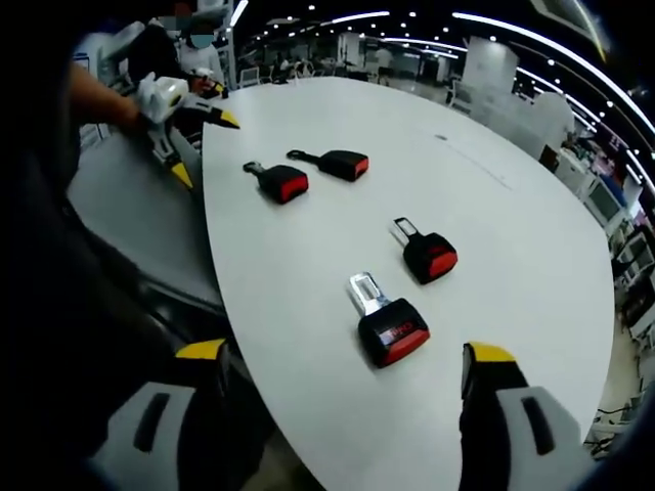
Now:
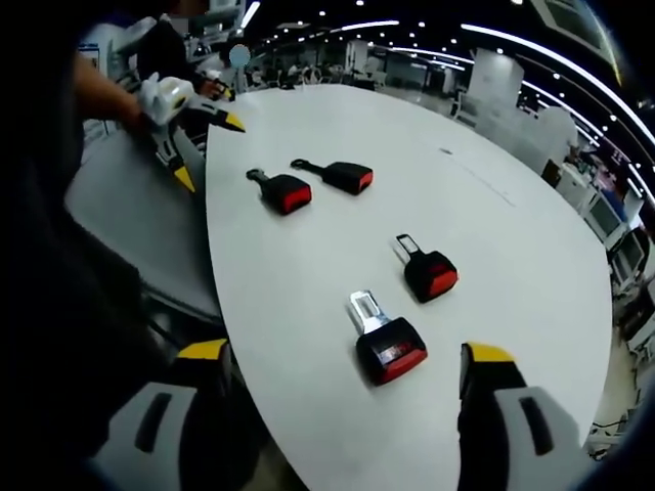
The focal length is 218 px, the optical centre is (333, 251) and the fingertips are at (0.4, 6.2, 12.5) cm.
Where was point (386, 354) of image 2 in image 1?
[388, 335]
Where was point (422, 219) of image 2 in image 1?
[419, 203]
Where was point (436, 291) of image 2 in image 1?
[436, 272]
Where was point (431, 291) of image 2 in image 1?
[431, 272]
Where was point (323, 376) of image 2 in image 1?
[326, 360]
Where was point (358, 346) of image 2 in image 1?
[360, 328]
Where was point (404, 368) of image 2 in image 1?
[407, 349]
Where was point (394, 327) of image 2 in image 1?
[395, 308]
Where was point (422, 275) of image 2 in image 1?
[421, 257]
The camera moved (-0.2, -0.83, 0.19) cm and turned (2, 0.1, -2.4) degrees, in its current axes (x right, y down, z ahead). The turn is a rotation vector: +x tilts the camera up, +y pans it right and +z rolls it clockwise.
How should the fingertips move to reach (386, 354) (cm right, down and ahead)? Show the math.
In image 1: (388, 335)
Lens distortion: small
Corrected for the turn = (388, 335) rotated by (-2, -0.1, 2.4) degrees = (385, 346)
Parallax in y = 346 - 354 = -8 px, too small to triangulate
Depth ≈ 15.2 cm
Right of the camera ≈ 4.1 cm
Down from the camera ≈ 8.0 cm
From the fingertips = (right, down, depth) - fingertips = (4.1, 8.0, 15.2) - (0.4, 6.2, 12.5) = (3.7, 1.8, 2.7) cm
Between the fingers? no
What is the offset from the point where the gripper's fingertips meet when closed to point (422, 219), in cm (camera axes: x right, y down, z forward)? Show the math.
In image 1: (419, 203)
Lens distortion: small
Corrected for the turn = (419, 203) rotated by (-2, -0.1, 2.4) degrees = (420, 215)
Parallax in y = 215 - 219 = -4 px, too small to triangulate
Depth ≈ 30.4 cm
Right of the camera ≈ 13.2 cm
Down from the camera ≈ -4.8 cm
From the fingertips = (right, down, depth) - fingertips = (13.2, -4.8, 30.4) - (0.4, 6.2, 12.5) = (12.8, -11.0, 17.9) cm
Between the fingers? no
